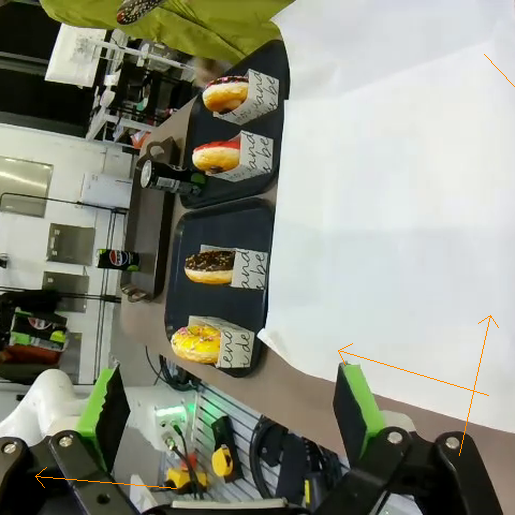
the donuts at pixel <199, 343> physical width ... 54 millimetres
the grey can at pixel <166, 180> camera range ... 683 millimetres
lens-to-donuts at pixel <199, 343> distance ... 550 millimetres
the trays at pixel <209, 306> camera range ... 665 millimetres
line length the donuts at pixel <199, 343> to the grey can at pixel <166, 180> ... 303 millimetres
